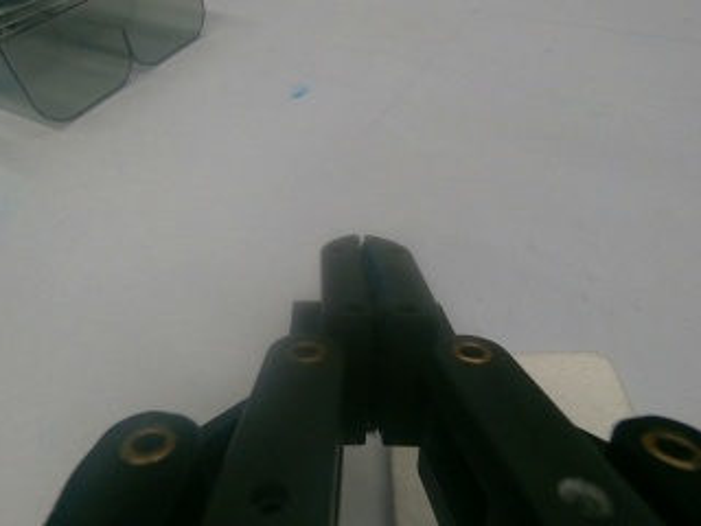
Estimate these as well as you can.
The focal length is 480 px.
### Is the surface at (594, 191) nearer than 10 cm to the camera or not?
No.

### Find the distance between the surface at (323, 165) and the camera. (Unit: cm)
19.4

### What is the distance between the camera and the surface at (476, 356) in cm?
7.3

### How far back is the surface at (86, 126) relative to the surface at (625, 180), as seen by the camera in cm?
4.0

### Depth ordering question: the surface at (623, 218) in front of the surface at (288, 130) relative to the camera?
Yes.

